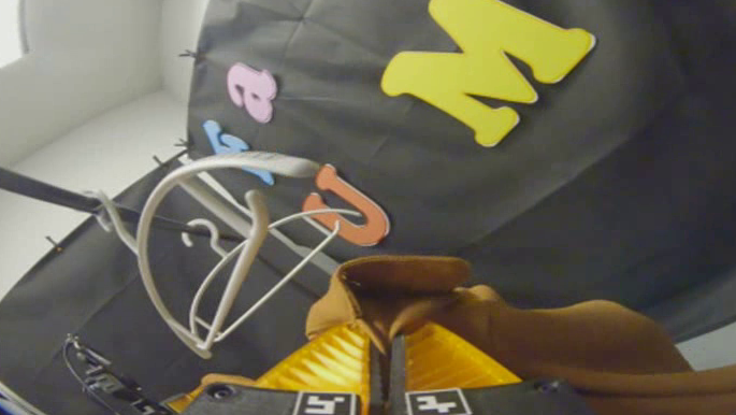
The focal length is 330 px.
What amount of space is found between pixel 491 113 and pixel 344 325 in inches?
22.00

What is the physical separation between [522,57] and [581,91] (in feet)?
0.404

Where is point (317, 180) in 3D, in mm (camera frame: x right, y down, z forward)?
(-156, -96, 997)

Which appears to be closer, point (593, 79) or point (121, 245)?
point (593, 79)

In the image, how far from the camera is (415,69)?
22.80 inches

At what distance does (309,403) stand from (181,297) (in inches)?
47.47

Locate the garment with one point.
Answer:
(551,337)

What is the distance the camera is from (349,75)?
66.8cm

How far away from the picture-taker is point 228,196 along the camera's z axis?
4.569ft

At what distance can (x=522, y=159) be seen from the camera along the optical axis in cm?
58.8

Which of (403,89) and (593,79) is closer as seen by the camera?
(593,79)

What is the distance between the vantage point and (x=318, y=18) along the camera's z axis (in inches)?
23.28

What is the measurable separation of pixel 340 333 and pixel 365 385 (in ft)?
0.125

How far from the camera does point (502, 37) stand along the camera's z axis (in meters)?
0.440

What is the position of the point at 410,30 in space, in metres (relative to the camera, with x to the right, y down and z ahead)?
(0.077, -0.379, 0.521)

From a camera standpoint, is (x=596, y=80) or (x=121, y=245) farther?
(x=121, y=245)

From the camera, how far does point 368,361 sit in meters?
0.100

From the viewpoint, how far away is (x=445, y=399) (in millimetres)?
67

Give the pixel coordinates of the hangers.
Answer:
(246,254)
